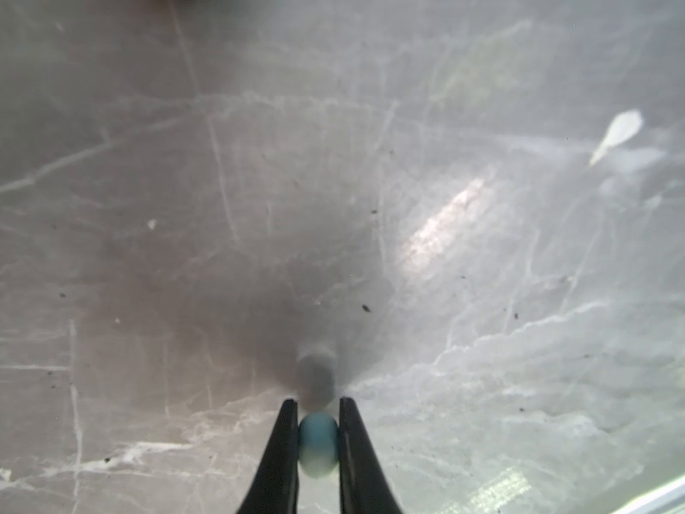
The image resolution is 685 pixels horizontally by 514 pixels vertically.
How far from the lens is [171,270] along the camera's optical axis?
85mm

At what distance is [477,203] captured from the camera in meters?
0.083

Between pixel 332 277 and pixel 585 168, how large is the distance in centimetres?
7.4

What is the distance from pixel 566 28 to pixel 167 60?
0.094 metres

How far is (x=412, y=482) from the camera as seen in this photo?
0.127 meters

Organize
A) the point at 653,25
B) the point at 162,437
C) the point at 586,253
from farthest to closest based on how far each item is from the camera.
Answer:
1. the point at 162,437
2. the point at 586,253
3. the point at 653,25

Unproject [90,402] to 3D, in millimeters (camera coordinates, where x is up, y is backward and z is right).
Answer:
(-51, -103, -95)

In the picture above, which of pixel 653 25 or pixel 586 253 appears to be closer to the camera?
pixel 653 25

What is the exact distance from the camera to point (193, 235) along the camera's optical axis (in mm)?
82

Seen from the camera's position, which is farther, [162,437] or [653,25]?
[162,437]

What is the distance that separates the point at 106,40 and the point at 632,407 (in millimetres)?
197

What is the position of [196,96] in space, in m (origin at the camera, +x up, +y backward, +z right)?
(0.038, -0.068, -0.037)

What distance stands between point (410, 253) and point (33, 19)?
10.9cm

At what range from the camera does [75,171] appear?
73 mm

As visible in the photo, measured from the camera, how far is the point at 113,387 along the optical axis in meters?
0.101

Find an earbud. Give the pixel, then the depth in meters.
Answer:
[319, 438], 0.093 meters

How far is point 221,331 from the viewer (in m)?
0.094

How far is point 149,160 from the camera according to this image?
7.3 cm
